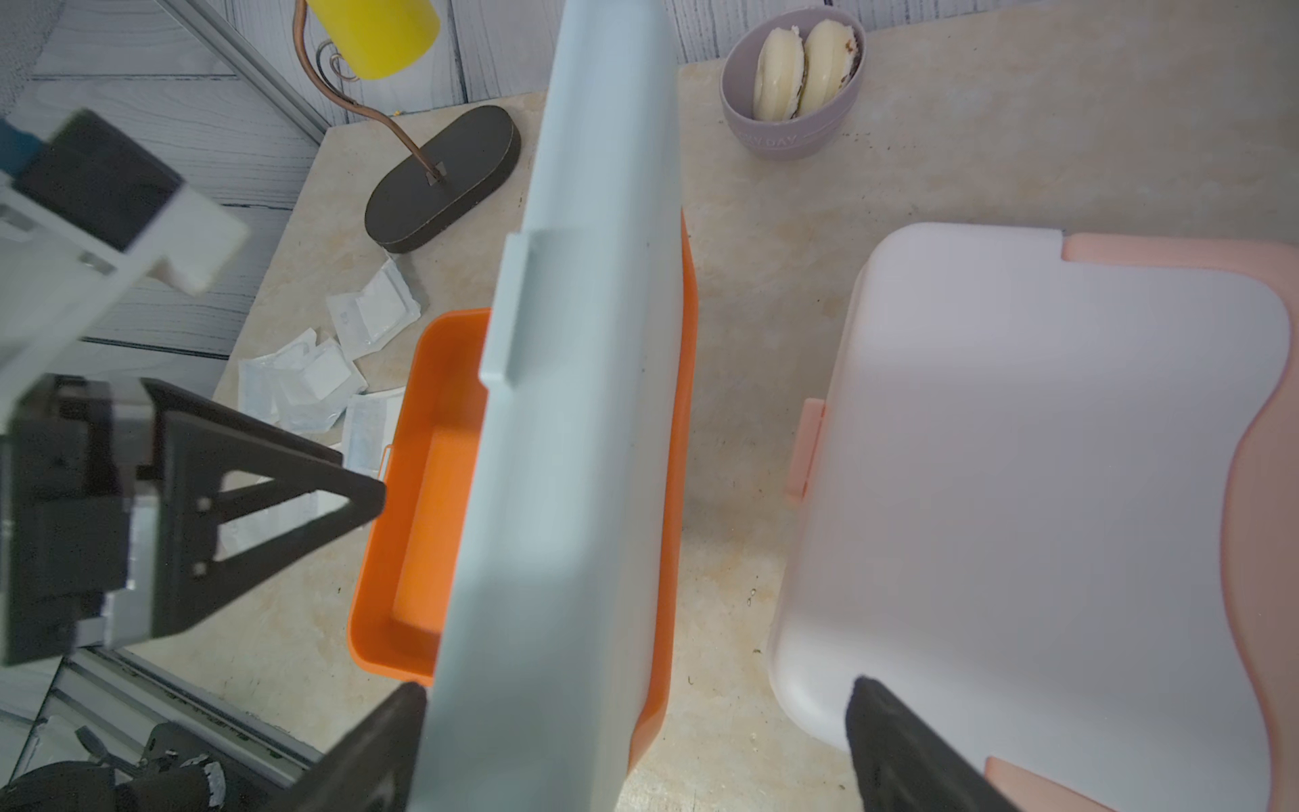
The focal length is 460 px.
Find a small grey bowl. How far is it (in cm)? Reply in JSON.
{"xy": [779, 139], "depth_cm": 37.3}
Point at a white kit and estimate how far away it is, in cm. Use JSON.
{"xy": [1019, 457], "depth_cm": 16.3}
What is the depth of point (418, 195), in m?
0.543
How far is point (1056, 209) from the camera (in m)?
0.327
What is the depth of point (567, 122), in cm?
11.0
